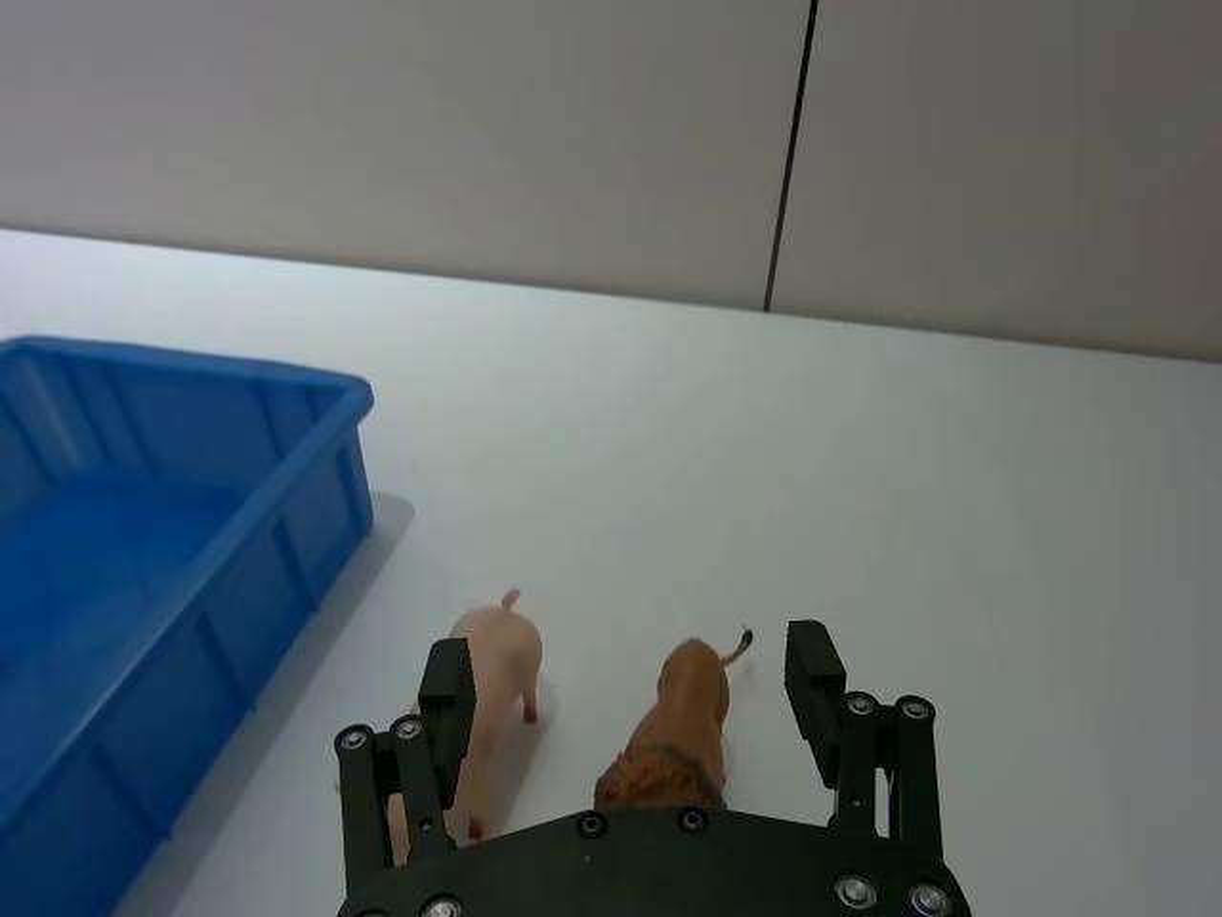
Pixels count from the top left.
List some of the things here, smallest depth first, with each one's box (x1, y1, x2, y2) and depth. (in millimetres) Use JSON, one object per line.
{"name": "brown lion figurine", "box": [594, 629, 752, 810], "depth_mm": 189}
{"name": "blue plastic bin", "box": [0, 338, 372, 917], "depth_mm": 342}

